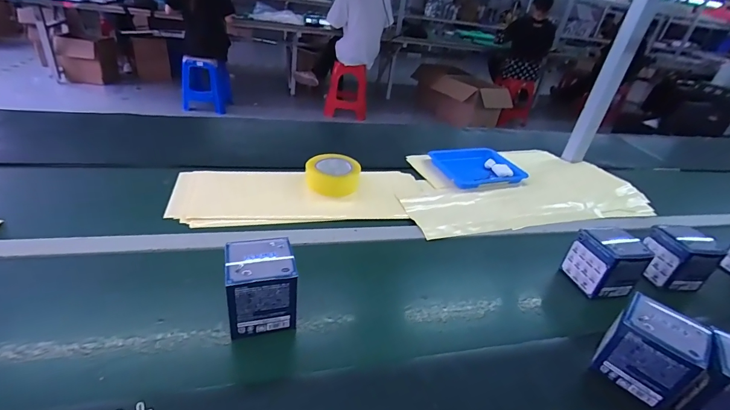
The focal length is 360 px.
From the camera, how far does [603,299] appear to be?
1.961 feet

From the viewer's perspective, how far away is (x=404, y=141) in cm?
132.0

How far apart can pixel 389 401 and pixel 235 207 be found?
0.45 m

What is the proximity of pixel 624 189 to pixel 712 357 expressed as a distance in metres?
0.65

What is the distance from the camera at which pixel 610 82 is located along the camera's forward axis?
36.88 inches

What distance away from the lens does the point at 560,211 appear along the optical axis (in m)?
0.80

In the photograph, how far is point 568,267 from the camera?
25.22 inches

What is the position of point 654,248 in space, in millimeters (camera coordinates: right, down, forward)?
(520, 78, 645)

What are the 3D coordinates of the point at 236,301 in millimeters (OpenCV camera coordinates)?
(-150, 113, 418)

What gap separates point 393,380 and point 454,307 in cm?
15.2

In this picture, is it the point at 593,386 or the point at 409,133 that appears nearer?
the point at 593,386

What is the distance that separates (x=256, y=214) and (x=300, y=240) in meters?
0.14

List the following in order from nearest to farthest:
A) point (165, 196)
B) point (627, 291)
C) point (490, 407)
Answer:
point (490, 407), point (627, 291), point (165, 196)

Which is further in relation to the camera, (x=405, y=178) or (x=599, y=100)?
(x=599, y=100)

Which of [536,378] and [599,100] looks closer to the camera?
[536,378]

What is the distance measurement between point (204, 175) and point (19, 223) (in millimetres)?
298

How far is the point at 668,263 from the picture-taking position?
2.055 feet

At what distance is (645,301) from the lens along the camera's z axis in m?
0.47

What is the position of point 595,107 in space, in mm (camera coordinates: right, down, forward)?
(637, -271, 992)

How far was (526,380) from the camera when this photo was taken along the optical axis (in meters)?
0.46

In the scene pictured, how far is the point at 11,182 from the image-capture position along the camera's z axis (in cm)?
70.6

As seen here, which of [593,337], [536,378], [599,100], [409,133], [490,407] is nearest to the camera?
[490,407]

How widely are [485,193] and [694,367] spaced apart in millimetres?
486
